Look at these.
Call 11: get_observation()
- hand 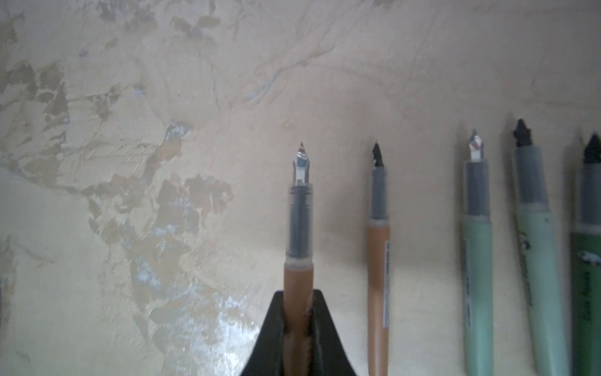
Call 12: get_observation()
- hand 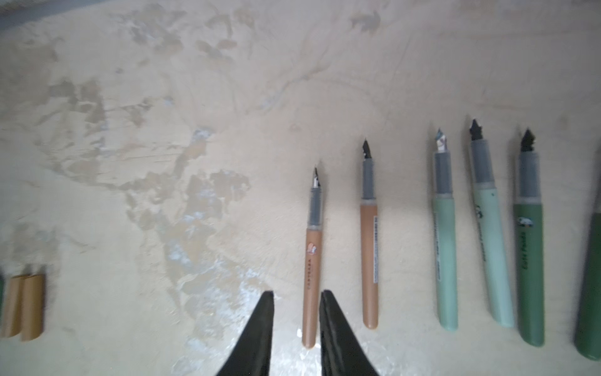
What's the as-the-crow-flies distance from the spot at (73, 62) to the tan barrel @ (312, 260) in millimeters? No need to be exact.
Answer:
roughly 316 mm
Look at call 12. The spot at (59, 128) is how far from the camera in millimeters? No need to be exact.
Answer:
roughly 227 mm
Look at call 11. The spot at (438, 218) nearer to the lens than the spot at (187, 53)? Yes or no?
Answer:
yes
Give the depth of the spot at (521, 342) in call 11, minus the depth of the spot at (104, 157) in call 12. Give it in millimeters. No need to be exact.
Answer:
-104 mm
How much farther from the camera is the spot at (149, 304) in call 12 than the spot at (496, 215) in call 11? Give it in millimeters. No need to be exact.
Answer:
80 mm
